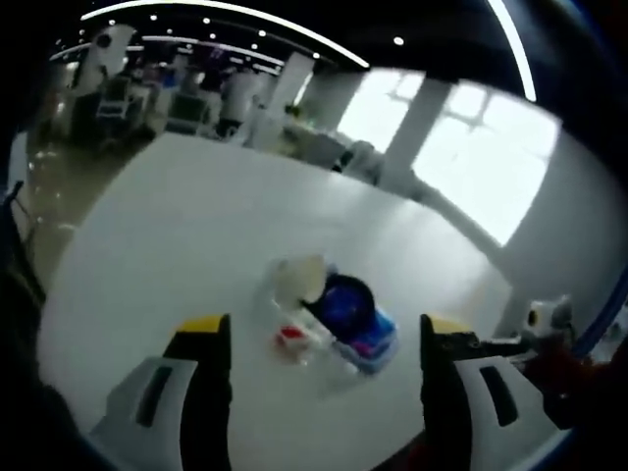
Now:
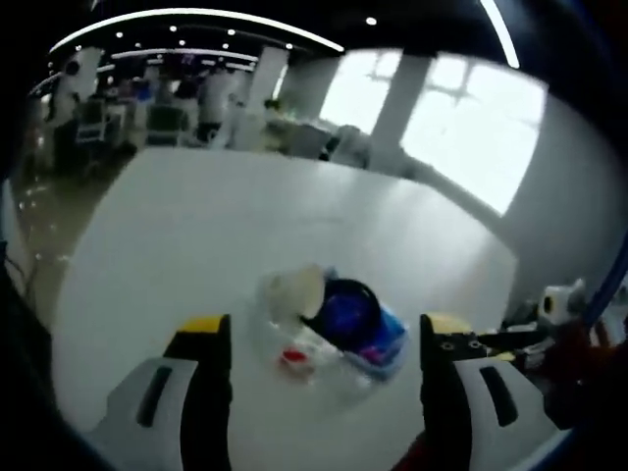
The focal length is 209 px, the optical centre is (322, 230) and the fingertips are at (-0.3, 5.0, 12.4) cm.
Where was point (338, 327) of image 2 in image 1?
[334, 317]
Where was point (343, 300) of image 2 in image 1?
[342, 292]
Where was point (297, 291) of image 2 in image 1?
[300, 277]
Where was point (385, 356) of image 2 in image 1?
[374, 350]
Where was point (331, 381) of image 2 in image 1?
[322, 367]
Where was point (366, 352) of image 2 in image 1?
[357, 345]
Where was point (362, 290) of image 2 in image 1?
[360, 287]
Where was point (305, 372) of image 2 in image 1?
[298, 351]
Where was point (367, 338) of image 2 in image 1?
[360, 331]
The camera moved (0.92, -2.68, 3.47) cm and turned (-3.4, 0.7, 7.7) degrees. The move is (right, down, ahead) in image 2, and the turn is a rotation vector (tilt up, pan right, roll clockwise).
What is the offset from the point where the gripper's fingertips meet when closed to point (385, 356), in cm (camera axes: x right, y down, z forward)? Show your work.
Match in image 1: (374, 350)
Lens distortion: too large to triangulate
Depth by eye ≈ 25.4 cm
Right of the camera ≈ 9.2 cm
Down from the camera ≈ 18.3 cm
Offset = (right, down, depth) - fingertips = (9.2, 18.3, 25.4) - (-0.3, 5.0, 12.4) = (9.5, 13.3, 13.0) cm
Between the fingers? no
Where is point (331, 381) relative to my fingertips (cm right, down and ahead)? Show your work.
Match in image 1: (322, 367)
Lens distortion: too large to triangulate
Depth by eye ≈ 22.9 cm
Right of the camera ≈ 1.2 cm
Down from the camera ≈ 20.3 cm
Offset = (right, down, depth) - fingertips = (1.2, 20.3, 22.9) - (-0.3, 5.0, 12.4) = (1.5, 15.3, 10.5) cm
Between the fingers? no
